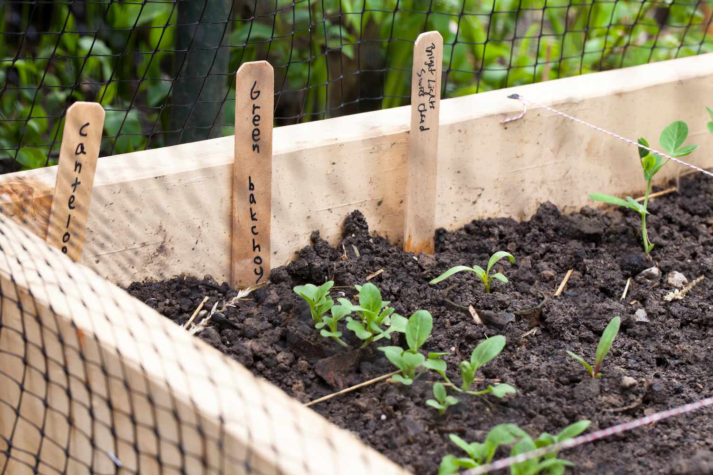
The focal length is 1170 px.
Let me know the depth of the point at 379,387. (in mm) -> about 556 mm
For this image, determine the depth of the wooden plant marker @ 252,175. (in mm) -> about 625 mm
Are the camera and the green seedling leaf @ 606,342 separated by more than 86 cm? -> no
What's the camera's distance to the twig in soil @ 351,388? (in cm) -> about 55.5 cm
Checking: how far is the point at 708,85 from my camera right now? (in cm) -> about 78.5 cm
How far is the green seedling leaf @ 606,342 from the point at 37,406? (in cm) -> about 26.6 cm
